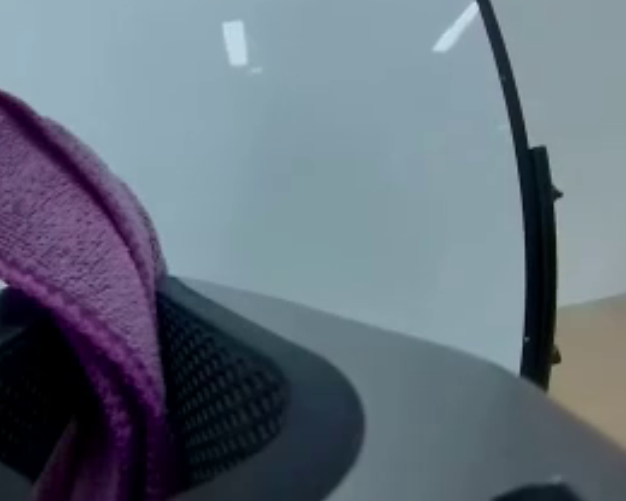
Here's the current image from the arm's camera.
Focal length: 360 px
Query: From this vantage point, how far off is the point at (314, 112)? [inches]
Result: It's 18.7 inches away.
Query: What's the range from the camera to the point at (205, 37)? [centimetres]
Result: Maybe 45.7 centimetres.
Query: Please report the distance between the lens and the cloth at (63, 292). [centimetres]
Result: Close to 6.1 centimetres.
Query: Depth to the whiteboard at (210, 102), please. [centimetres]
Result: Around 47.1 centimetres.
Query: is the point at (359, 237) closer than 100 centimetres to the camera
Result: Yes.
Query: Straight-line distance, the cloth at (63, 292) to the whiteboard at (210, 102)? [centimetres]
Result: My estimate is 47.0 centimetres.
